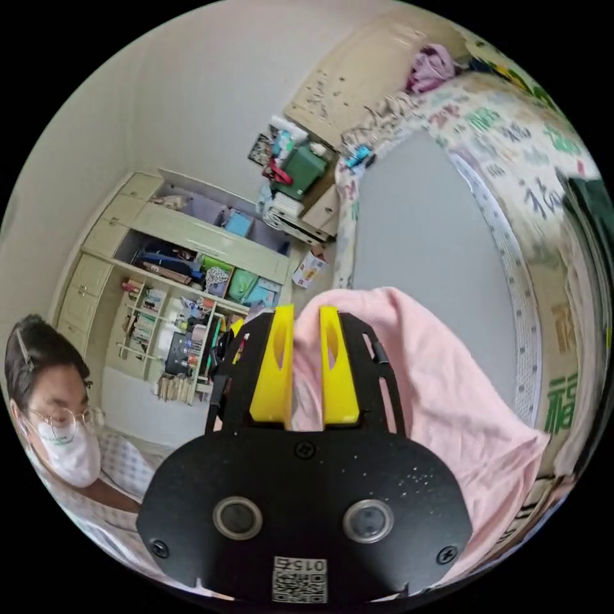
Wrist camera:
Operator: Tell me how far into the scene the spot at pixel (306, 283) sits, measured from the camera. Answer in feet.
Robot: Around 5.8 feet
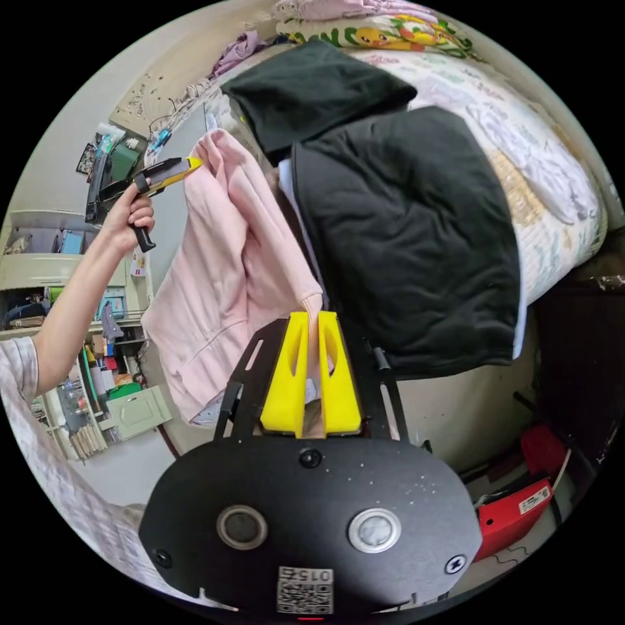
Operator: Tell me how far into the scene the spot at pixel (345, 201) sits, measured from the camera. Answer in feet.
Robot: Around 0.5 feet
